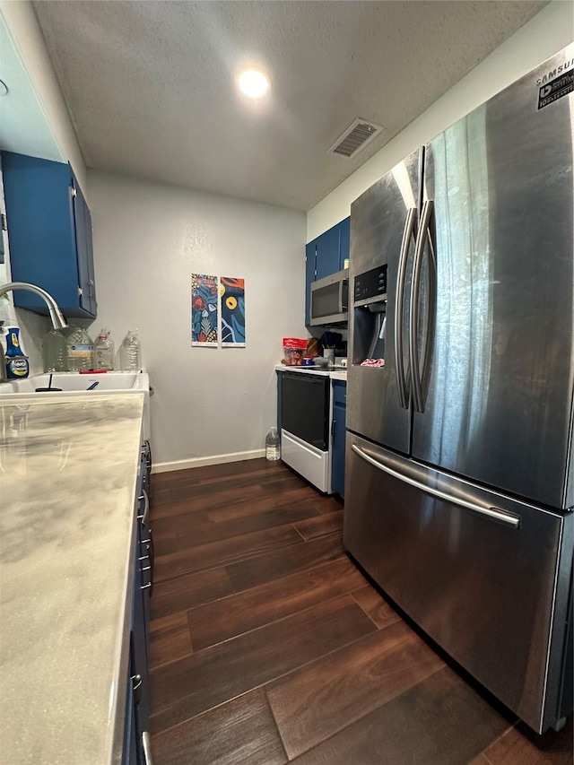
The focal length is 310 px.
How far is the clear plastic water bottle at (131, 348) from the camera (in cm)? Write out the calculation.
Edge pixels: (128, 330), (130, 371)
Real size ≈ 33.8 cm
Size in the image = √((130 - 128)² + (371 - 330)²) = 41 px
Depth = focal length · real size / size in the image = 310 · 33.8 / 41 = 255.6 cm
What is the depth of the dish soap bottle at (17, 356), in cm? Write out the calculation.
Edge pixels: (14, 326), (18, 379)
Real size ≈ 25.6 cm
Size in the image = √((18 - 14)² + (379 - 326)²) = 53 px
Depth = focal length · real size / size in the image = 310 · 25.6 / 53 = 149.7 cm
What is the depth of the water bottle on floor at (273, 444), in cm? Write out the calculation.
Edge pixels: (272, 427), (272, 461)
Real size ≈ 34.2 cm
Size in the image = 461 - 427 = 34 px
Depth = focal length · real size / size in the image = 310 · 34.2 / 34 = 311.8 cm
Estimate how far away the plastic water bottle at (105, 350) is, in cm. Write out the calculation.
Edge pixels: (104, 329), (104, 371)
Real size ≈ 32.9 cm
Size in the image = 371 - 329 = 42 px
Depth = focal length · real size / size in the image = 310 · 32.9 / 42 = 242.8 cm
